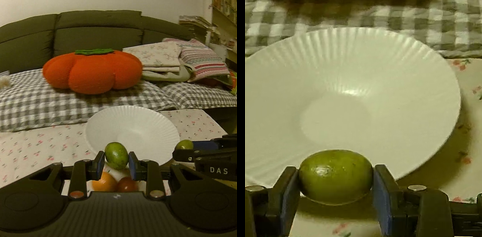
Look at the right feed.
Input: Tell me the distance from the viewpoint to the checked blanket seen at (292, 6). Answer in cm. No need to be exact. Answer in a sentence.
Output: Measured from the camera, the checked blanket seen at (292, 6) is 39cm away.
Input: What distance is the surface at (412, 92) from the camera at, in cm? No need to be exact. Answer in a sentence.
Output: From where the picture was taken, the surface at (412, 92) is about 30cm away.
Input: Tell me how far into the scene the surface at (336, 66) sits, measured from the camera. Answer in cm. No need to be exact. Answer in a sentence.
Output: From the lens, the surface at (336, 66) is about 34cm away.
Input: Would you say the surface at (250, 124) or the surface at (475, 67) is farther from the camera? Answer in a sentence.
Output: Comparing the surface at (475, 67) and the surface at (250, 124), the more distant object is the surface at (475, 67).
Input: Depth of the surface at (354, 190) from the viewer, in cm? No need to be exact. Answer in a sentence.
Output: In this image, the depth of the surface at (354, 190) is roughly 13cm.
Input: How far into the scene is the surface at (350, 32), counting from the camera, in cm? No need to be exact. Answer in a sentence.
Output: In this image, the depth of the surface at (350, 32) is roughly 35cm.
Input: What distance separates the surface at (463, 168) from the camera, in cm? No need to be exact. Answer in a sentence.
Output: The surface at (463, 168) appears at a camera distance of 26cm.
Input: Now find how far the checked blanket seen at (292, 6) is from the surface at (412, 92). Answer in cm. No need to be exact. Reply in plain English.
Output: Straight-line distance, the surface at (412, 92) to the checked blanket seen at (292, 6): 20cm.
